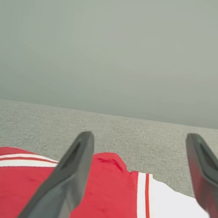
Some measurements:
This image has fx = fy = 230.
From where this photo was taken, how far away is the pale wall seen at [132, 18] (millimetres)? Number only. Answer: 520
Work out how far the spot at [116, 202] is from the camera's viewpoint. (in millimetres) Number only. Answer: 218
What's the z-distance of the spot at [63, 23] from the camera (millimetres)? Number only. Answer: 568
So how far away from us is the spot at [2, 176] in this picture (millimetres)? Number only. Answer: 195
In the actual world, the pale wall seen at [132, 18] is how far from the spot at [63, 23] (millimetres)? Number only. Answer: 167
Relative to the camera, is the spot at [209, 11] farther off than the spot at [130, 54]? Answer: no
